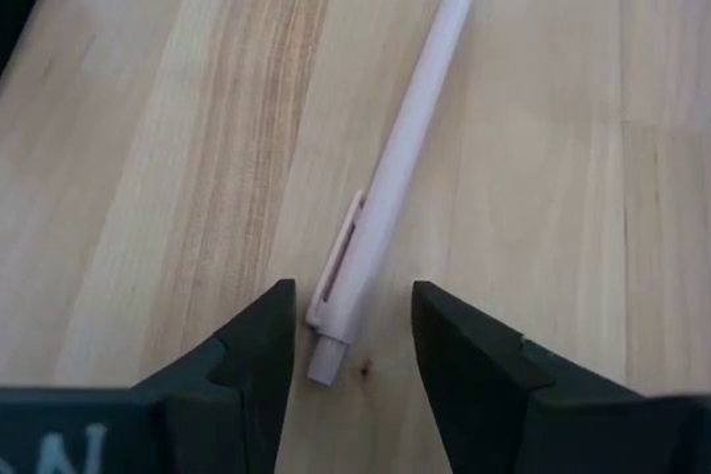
Q1. From where the fingers are now, what move reaches the pale pink pen at (x=389, y=184)? Give all three directions. (in centimeters)
A1. right by 0.7, up by 3.0 and forward by 1.1

